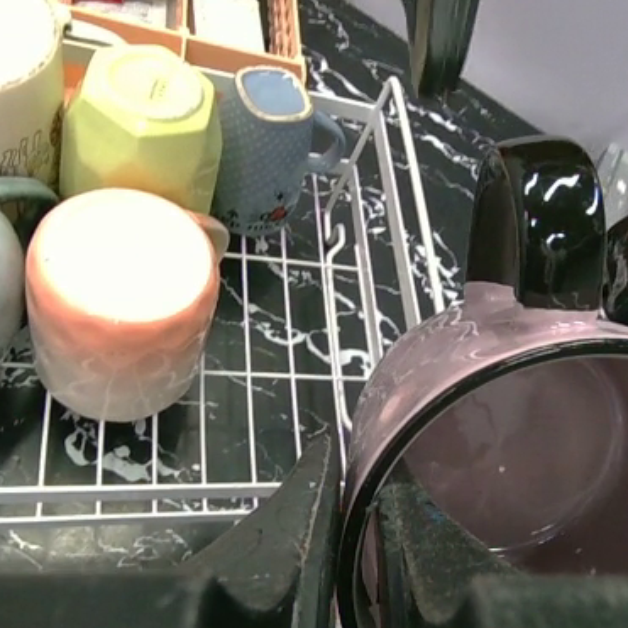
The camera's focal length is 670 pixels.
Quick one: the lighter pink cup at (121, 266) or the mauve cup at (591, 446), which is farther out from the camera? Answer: the lighter pink cup
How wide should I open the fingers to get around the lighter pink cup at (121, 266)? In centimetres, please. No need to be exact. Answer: 8 centimetres
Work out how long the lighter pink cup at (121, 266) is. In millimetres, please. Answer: 114 millimetres
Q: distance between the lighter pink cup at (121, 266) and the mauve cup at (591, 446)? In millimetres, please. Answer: 212 millimetres
